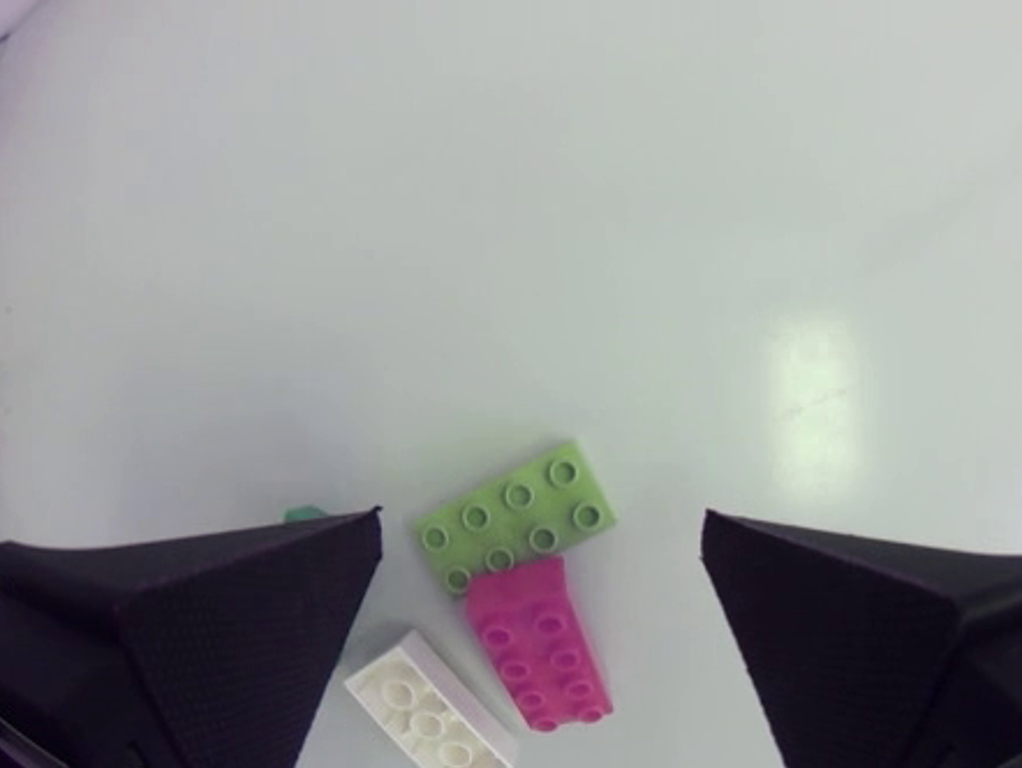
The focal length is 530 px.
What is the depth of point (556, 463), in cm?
16.7
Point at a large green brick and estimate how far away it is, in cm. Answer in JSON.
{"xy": [539, 507], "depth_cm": 16.9}
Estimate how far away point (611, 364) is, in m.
0.187
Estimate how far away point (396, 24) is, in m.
0.210
